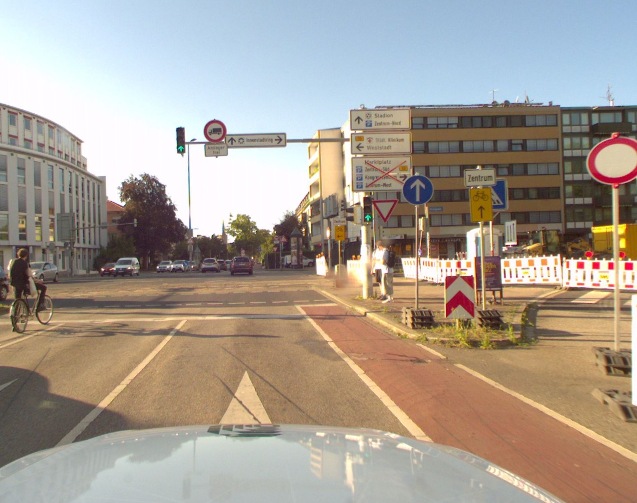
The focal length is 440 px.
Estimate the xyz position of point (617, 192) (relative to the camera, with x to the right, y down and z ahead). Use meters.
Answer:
(33.41, -6.68, 58.60)

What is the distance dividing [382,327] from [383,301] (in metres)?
4.07

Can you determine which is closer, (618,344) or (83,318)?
(618,344)

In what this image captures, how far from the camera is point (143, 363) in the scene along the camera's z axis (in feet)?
19.8

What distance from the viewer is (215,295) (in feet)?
53.9

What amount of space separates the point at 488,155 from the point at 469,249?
37.4m

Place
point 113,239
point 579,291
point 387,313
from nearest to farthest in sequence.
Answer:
point 387,313
point 579,291
point 113,239

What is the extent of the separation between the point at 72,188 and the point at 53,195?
5.32 metres

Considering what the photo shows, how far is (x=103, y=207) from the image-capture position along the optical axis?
72.6 metres

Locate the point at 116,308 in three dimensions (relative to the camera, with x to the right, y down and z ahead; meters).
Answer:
(-6.19, 1.74, 12.66)

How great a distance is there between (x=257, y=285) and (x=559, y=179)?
48184 millimetres

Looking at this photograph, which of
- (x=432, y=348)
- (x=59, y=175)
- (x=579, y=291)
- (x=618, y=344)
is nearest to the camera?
(x=432, y=348)

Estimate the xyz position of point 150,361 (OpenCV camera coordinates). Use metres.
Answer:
(-2.49, 1.61, 6.17)

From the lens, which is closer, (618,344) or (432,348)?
(432,348)

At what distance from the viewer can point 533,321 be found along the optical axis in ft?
33.8

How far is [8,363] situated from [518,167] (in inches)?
2317

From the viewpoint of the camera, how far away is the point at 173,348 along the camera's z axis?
7.12 metres

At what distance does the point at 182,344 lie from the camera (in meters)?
7.42

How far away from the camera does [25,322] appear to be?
8748 millimetres

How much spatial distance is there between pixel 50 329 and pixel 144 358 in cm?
414

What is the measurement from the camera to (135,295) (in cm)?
1708

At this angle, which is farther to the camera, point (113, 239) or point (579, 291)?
point (113, 239)

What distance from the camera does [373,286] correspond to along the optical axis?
19.6m
